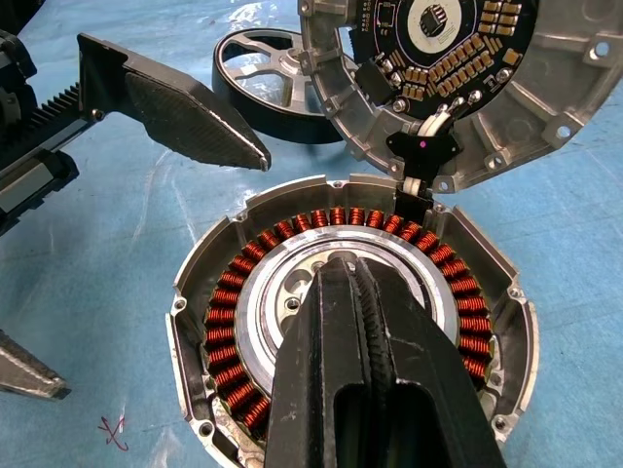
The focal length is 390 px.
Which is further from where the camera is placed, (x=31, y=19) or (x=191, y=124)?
(x=31, y=19)

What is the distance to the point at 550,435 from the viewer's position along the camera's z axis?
0.107 m

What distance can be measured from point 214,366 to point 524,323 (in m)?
0.080

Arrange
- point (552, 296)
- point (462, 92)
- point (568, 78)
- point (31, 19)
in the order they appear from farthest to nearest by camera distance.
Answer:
point (31, 19) > point (552, 296) > point (462, 92) > point (568, 78)

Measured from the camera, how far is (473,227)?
11.3 centimetres

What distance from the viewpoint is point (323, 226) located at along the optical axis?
0.411 ft

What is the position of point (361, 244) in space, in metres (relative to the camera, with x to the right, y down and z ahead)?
(0.017, 0.002, 0.117)

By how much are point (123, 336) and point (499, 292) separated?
0.123m

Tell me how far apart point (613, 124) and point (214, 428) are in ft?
0.770

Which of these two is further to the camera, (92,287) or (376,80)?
(92,287)

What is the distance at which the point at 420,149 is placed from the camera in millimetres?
114

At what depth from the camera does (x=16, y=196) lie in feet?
0.397

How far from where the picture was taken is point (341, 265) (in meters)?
0.095

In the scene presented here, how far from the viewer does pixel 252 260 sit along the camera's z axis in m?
0.122

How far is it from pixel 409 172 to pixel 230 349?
75mm

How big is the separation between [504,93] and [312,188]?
61 mm

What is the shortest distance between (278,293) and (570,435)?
91 millimetres

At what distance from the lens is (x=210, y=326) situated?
109 millimetres

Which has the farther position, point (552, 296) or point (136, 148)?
point (136, 148)

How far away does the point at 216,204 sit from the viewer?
6.78 inches

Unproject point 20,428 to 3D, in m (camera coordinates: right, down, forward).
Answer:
(-0.088, 0.058, 0.116)

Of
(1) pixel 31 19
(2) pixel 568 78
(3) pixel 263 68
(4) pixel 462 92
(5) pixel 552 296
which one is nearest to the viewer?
(2) pixel 568 78

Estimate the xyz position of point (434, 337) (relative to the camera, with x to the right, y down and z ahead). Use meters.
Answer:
(0.022, 0.017, 0.067)
